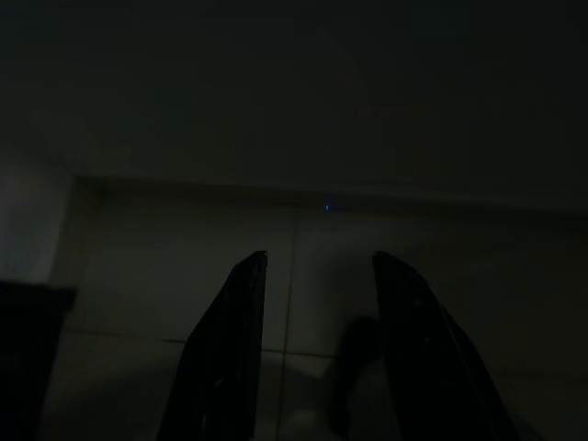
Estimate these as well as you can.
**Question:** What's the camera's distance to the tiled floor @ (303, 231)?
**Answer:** 66.9 cm

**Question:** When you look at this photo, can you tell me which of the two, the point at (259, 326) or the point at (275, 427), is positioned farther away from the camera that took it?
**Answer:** the point at (275, 427)

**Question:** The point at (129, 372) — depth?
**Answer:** 66.7 cm

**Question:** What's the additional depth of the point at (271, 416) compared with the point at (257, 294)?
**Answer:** 49.3 cm

